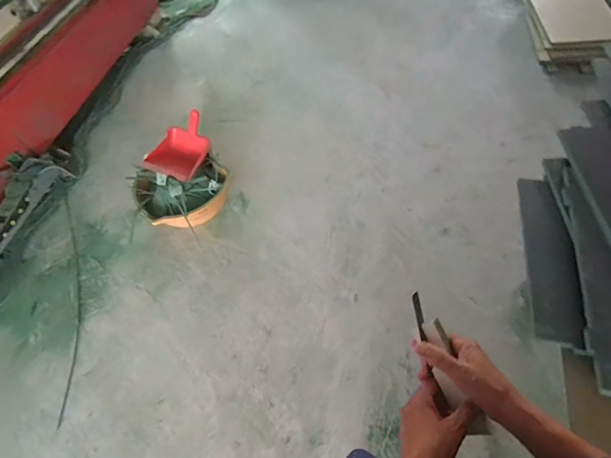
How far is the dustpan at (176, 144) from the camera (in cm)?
170.5
